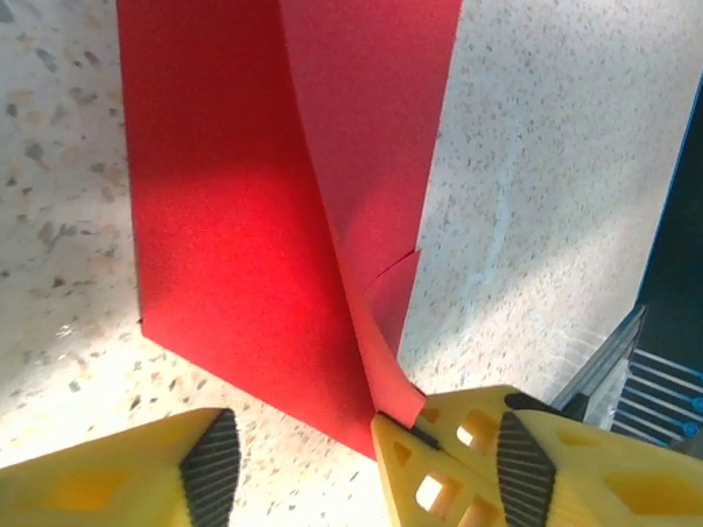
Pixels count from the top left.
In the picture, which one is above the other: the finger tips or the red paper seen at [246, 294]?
The red paper seen at [246, 294].
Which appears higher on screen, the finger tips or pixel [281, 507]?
The finger tips.
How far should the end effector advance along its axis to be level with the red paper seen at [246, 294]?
1.5 in.
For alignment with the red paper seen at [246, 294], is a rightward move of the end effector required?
No.
